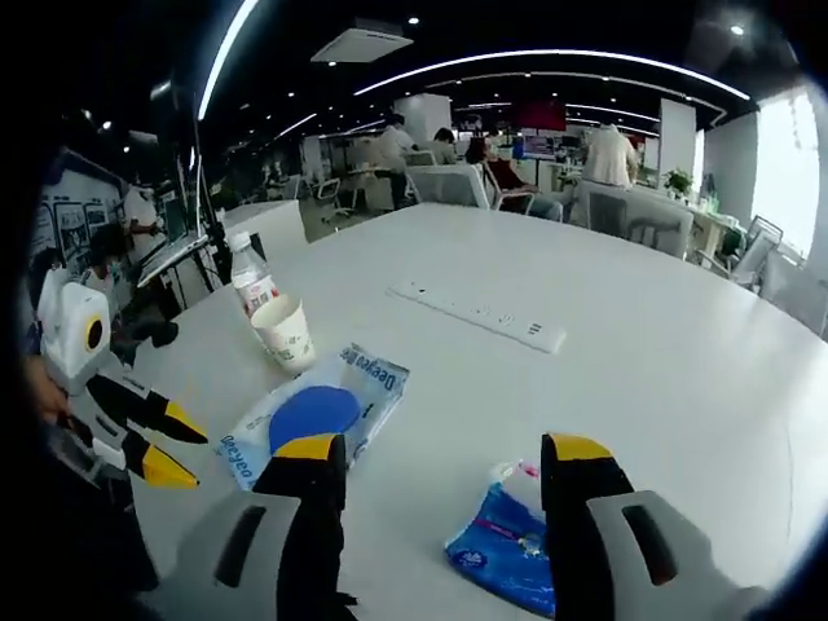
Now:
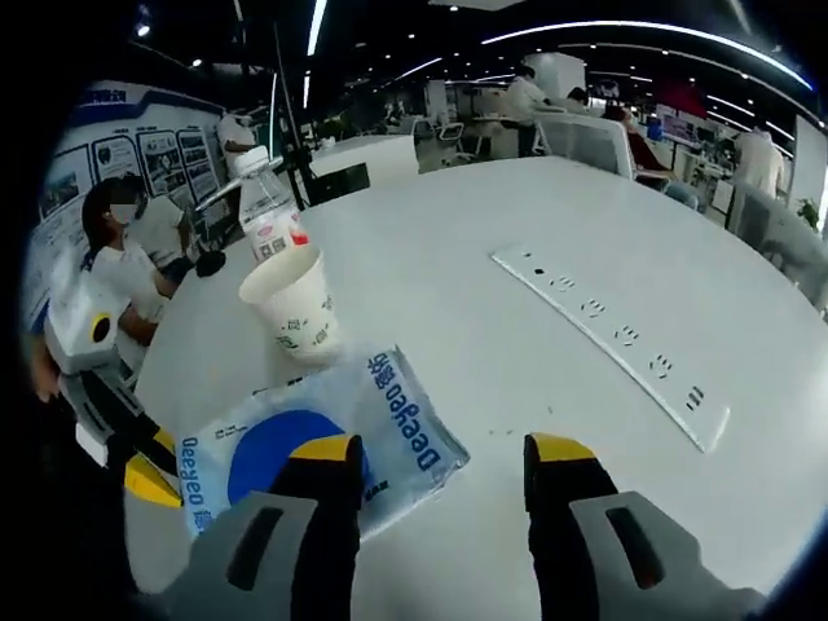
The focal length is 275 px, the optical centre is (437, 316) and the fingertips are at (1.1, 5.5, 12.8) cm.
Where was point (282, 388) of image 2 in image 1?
[290, 382]
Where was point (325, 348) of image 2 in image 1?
[307, 357]
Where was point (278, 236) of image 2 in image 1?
[263, 291]
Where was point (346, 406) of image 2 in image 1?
[335, 380]
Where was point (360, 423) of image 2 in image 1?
[347, 384]
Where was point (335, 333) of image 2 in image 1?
[312, 346]
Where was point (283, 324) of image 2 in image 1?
[286, 340]
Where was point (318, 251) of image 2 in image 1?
[294, 298]
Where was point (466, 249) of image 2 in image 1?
[372, 289]
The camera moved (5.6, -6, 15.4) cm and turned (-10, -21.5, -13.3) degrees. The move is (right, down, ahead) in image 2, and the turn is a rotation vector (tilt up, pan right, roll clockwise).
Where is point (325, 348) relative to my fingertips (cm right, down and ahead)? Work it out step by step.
In image 1: (307, 357)
Lens distortion: too large to triangulate
Estimated depth ≈ 21.2 cm
Right of the camera ≈ -9.2 cm
Down from the camera ≈ 2.7 cm
Offset = (right, down, depth) - fingertips = (-9.2, 2.7, 21.2) - (1.1, 5.5, 12.8) = (-10.3, -2.8, 8.4) cm
Between the fingers? no
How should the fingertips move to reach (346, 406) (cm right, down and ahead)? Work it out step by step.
In image 1: (335, 380)
Lens distortion: small
Corrected for the turn = (335, 380) rotated by (10, 21.5, 13.3) degrees = (437, 317)
Shift in x = 437 - 346 = 91 px
Pixels from centre = 437 - 437 = 0 px
Depth = (focal length · move right - pixels from centre · move ahead) / shift = (275 · 5.6 - 0 · 15.4) / 91 = (1540 - 0) / 91 = 1540 / 91 = 16.9 cm
Right of the camera ≈ -6.1 cm
Down from the camera ≈ 6.0 cm
Offset = (right, down, depth) - fingertips = (-6.1, 6.0, 16.9) - (1.1, 5.5, 12.8) = (-7.2, 0.5, 4.1) cm
Between the fingers? no
